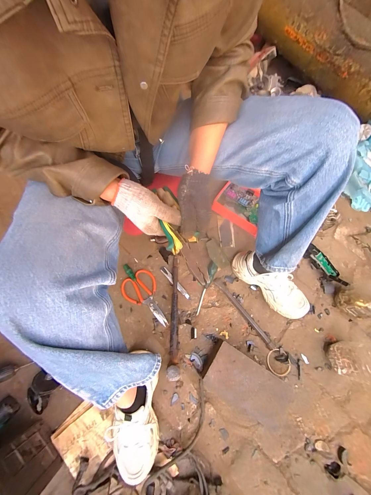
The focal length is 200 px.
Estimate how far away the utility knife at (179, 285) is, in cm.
66.0
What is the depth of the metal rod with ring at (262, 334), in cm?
62.4
